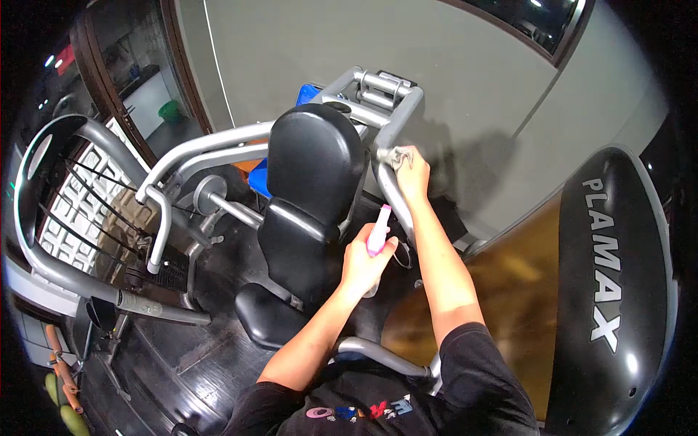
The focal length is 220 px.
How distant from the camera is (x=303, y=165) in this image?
1.644 feet

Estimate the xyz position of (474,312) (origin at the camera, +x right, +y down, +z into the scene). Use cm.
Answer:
(20.8, 13.6, 30.3)

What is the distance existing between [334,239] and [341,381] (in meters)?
0.381

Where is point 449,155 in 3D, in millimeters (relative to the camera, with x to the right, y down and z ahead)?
(524, -377, 1014)

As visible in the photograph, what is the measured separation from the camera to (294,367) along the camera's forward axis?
31.0 cm

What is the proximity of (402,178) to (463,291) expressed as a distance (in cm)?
25.2

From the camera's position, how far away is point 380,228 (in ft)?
1.177

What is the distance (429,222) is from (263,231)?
0.559 m

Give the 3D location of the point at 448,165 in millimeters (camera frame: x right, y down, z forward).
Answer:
(537, -333, 1059)

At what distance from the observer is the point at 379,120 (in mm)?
583

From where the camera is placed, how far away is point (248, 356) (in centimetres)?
115.7

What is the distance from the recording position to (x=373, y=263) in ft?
1.207

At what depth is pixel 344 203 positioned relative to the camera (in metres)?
0.539

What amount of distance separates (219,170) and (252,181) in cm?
95.3

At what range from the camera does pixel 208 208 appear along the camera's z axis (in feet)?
3.987

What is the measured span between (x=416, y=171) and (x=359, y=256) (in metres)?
0.214

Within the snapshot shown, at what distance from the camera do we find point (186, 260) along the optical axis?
1.205 metres
